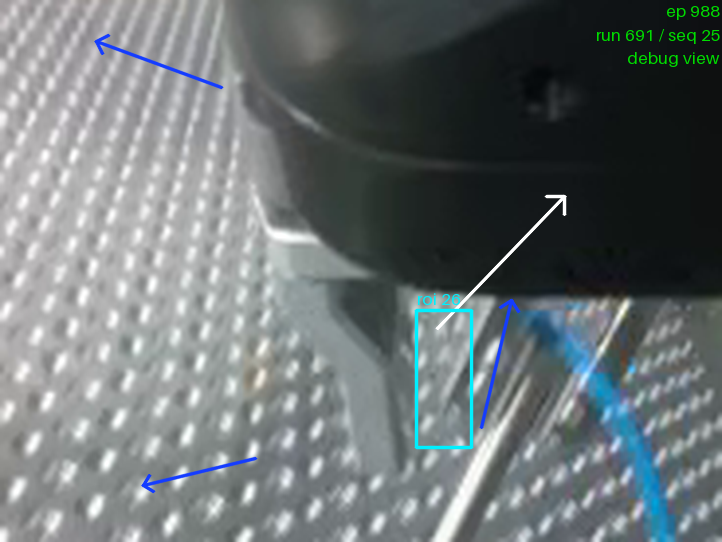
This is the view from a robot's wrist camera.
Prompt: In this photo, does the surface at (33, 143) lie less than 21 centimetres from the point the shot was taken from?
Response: No.

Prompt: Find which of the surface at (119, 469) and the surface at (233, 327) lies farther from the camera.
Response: surface at (233, 327)

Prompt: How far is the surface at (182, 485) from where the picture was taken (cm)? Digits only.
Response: 34.7

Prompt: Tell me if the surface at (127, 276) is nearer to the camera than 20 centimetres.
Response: No.

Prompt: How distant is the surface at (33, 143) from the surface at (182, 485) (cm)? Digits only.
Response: 20.0

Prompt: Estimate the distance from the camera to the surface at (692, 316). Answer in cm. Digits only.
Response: 58.1

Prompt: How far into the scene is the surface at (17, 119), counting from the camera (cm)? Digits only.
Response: 50.9

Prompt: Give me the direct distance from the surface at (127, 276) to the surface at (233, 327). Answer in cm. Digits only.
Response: 4.0

